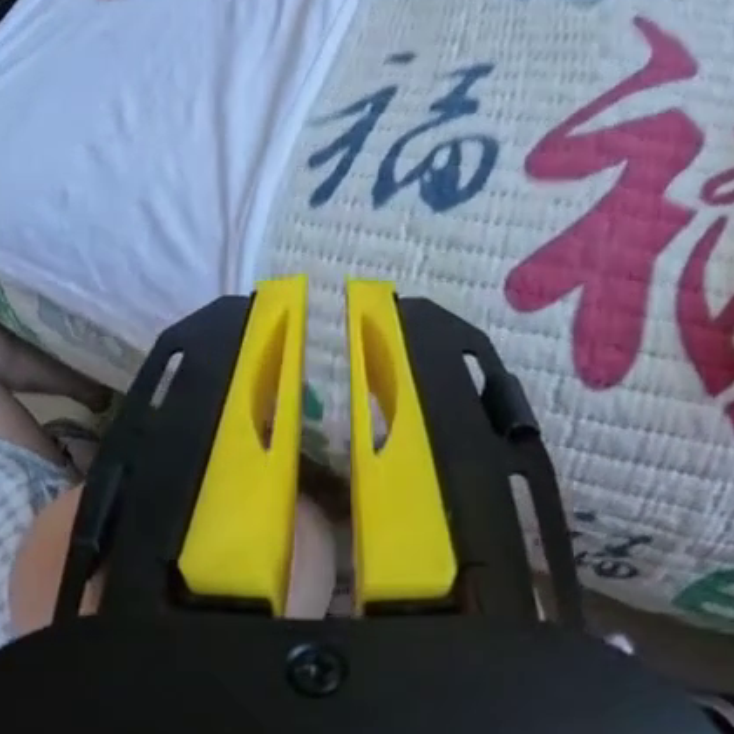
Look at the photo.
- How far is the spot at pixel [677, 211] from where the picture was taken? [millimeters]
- 162 millimeters, roughly.
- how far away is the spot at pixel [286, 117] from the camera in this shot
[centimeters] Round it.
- 23 centimeters from the camera.
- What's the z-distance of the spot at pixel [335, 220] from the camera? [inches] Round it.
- Maybe 8 inches.
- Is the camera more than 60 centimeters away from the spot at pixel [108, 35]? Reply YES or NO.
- NO.
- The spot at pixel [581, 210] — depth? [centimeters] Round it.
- 17 centimeters or so.
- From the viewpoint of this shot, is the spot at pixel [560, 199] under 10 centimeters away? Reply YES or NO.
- NO.
